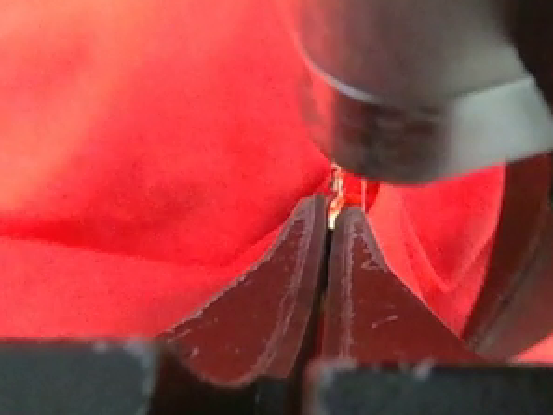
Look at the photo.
### what depth is the point at (397,213) at
(in meters) Round it. Format: JSON
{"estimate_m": 0.18}

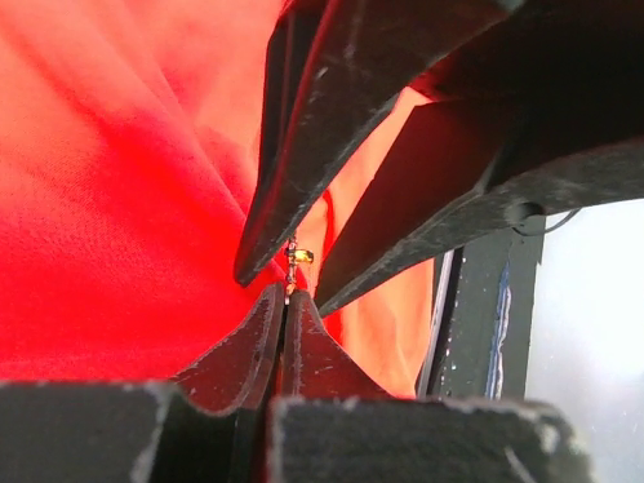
### what depth is the point at (251,348) at
(in meters) Round it. Format: JSON
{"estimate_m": 0.10}

